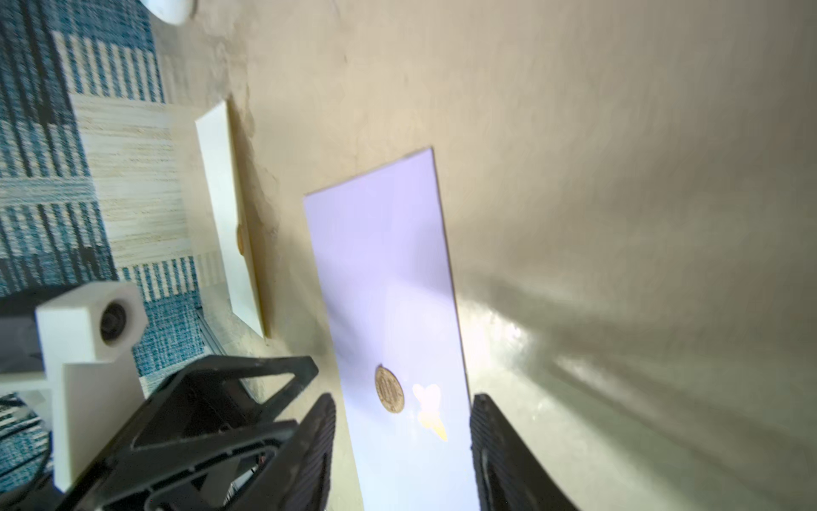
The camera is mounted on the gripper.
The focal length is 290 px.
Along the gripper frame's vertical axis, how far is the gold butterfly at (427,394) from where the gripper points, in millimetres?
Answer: Down: 34 millimetres.
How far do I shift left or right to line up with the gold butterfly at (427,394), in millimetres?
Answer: Right: 11 millimetres.
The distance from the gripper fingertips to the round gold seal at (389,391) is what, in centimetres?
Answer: 7.3 centimetres.
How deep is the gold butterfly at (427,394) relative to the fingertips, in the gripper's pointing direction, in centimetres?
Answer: 3.6 centimetres.
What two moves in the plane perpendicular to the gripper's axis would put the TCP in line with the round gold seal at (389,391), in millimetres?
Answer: Left: 9 millimetres, down: 51 millimetres.
